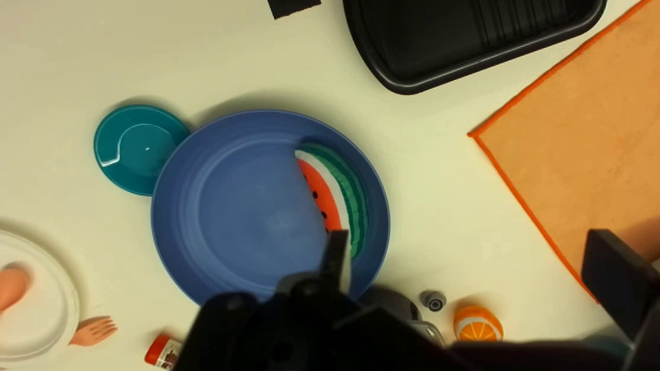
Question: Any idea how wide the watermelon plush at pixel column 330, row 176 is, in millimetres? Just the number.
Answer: 49

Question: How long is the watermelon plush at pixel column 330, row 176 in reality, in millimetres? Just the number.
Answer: 128

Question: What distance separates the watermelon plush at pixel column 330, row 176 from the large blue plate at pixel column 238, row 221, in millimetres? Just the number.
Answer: 137

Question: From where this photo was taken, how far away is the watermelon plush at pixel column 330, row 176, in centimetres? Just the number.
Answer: 43.0

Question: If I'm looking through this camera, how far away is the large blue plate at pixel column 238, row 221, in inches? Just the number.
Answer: 19.4

